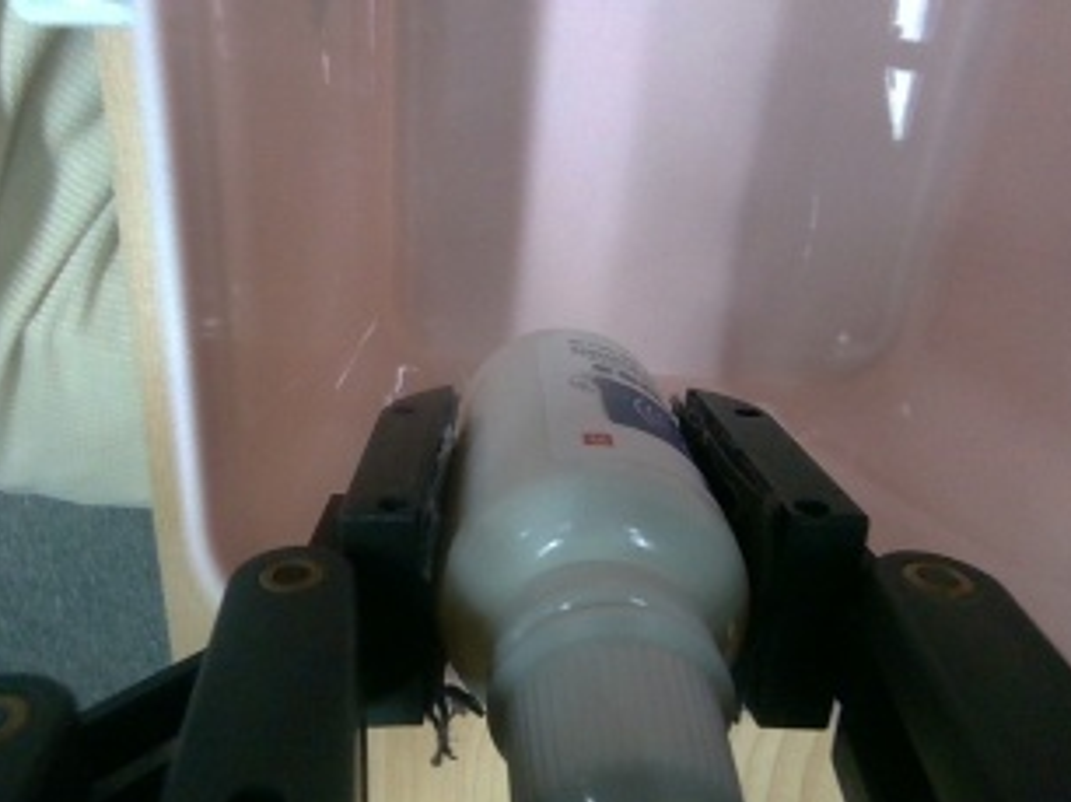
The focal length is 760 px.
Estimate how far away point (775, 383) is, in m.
0.220
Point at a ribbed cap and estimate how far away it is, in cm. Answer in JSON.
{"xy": [610, 744], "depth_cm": 5.8}
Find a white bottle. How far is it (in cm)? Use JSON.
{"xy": [593, 527], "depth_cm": 7.3}
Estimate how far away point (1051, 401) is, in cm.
15.9
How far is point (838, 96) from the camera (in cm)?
18.8
